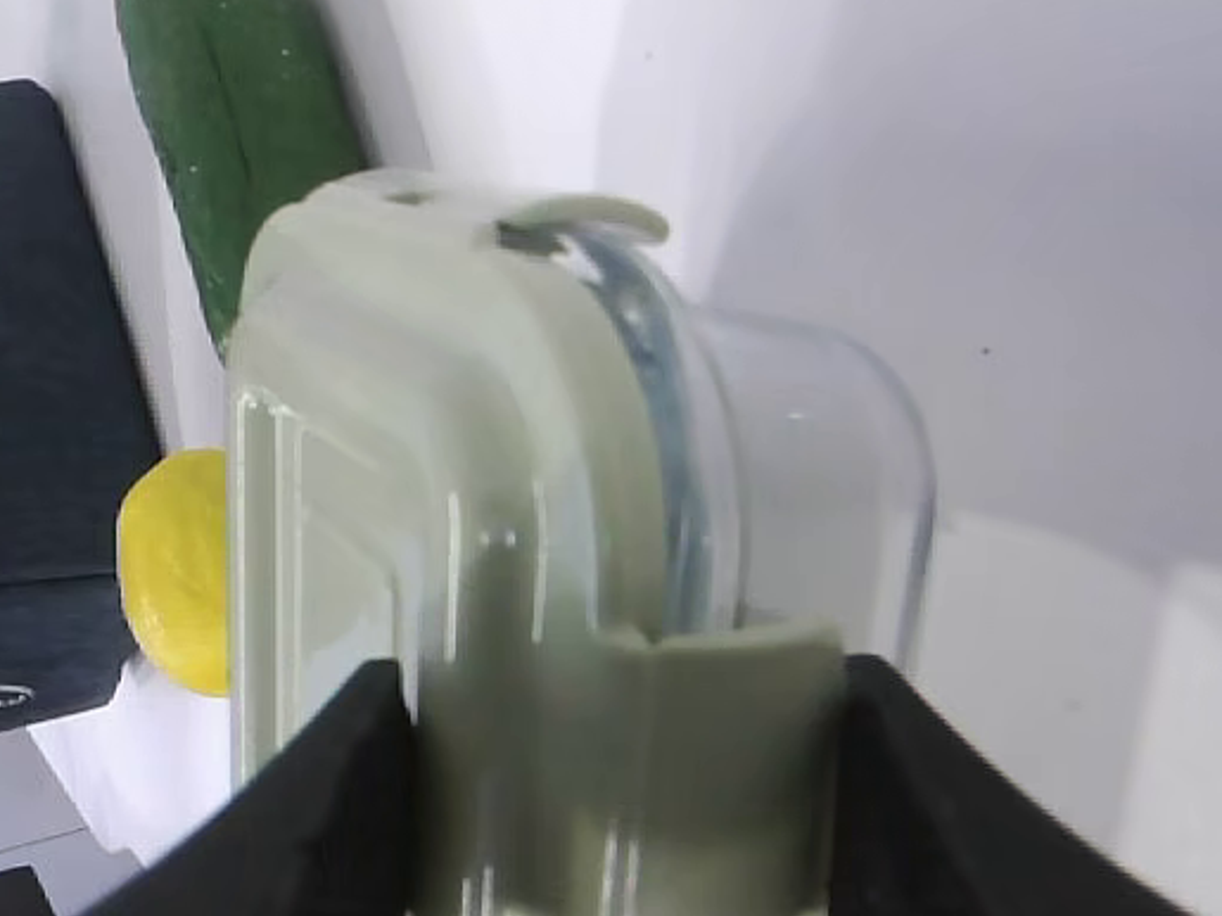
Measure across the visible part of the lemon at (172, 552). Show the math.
True span ≈ 6.1 cm
Opposite edges: (170, 454), (175, 682)
Span in the image = √((175 - 170)² + (682 - 454)²) = 228 px
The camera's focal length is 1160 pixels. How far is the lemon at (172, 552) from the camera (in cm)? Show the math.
Distance from the camera = focal length × true span / span in the image = 1160 × 6.1 / 228 = 31.0 cm
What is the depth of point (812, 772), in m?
0.10
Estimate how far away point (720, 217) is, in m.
0.18
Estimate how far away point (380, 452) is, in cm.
11.1
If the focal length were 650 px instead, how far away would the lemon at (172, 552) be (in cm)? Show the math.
Distance from the camera = focal length × true span / span in the image = 650 × 6.1 / 228 = 17.4 cm
